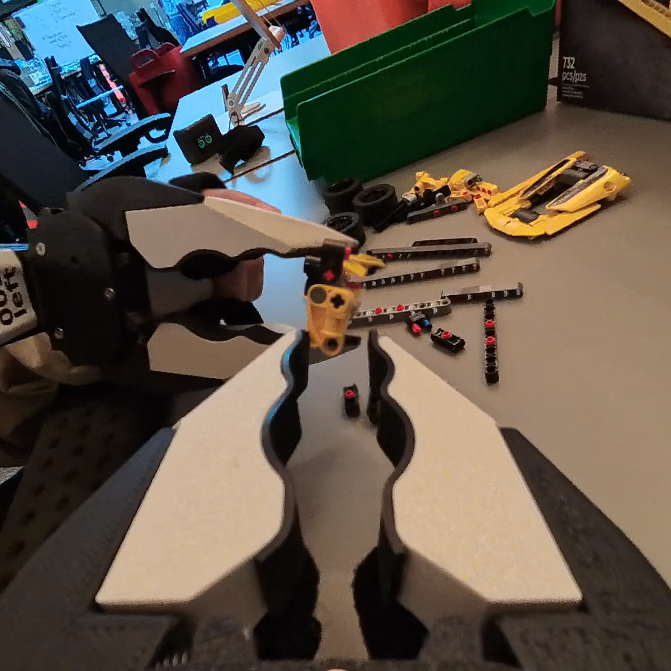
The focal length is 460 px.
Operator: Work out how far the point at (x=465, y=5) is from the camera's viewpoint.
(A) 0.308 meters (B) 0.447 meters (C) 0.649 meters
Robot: C
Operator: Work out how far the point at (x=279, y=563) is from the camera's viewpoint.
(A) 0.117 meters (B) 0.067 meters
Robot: B
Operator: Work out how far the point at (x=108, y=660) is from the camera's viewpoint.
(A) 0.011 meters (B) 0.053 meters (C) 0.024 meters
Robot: B
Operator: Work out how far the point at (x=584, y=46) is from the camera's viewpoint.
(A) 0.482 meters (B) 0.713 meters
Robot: A
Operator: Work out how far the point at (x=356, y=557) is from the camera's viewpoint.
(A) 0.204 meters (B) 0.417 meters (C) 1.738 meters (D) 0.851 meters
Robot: A
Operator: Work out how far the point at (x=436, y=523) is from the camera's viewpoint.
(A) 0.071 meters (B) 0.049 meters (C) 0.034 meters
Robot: A
